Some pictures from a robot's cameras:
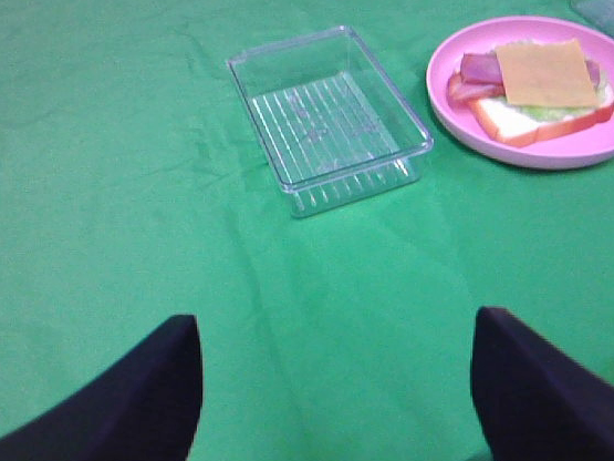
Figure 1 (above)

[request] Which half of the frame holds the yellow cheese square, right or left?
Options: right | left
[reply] right
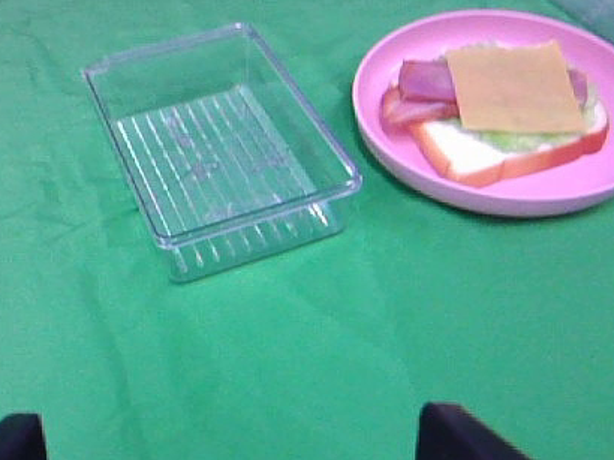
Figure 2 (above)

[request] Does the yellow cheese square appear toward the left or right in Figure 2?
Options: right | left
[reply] right
